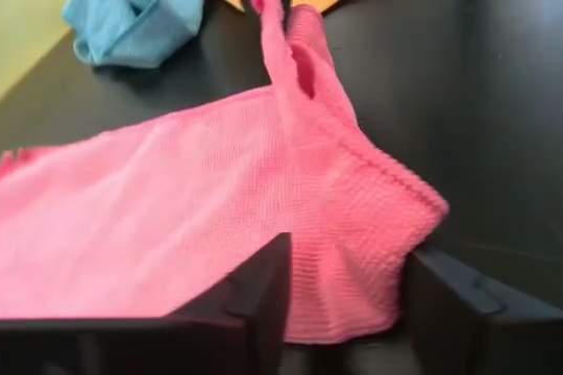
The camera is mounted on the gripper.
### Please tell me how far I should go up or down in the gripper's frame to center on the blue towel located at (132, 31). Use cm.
8.5 cm up.

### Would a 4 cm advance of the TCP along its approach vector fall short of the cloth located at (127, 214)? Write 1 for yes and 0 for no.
1

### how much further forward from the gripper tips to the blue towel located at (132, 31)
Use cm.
20.7 cm.

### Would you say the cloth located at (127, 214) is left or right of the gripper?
Left.

